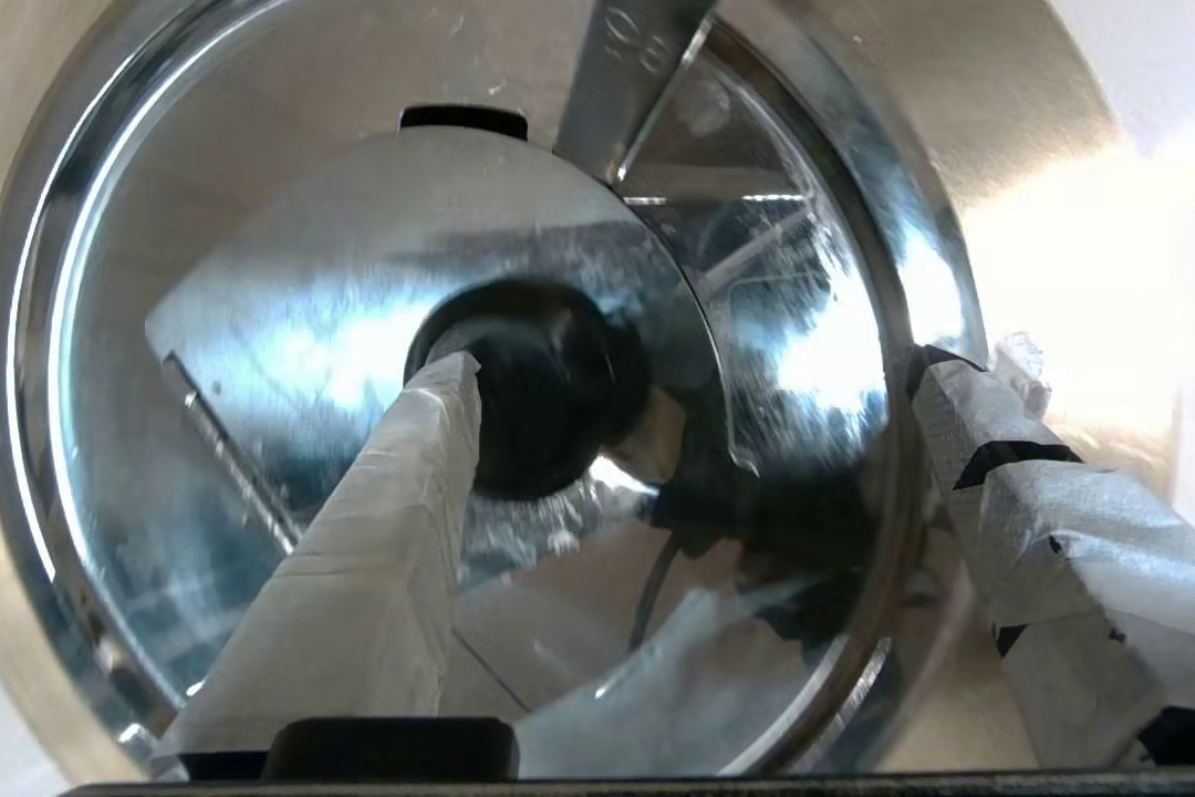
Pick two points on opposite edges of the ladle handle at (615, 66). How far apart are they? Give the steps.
True span ~ 1.9 cm
Endpoints: (582, 47), (661, 92)
Span in the image = sqrt((661 - 582)**2 + (92 - 47)**2) = 91 px
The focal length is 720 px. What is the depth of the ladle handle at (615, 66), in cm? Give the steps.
Distance = focal length * true span / span in the image = 720 * 1.9 / 91 = 15.0 cm
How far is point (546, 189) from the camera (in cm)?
11.9
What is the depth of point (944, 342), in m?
0.136
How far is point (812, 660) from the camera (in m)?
0.136
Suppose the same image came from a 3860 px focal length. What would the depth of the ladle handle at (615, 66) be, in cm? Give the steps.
Distance = focal length * true span / span in the image = 3860 * 1.9 / 91 = 80.6 cm
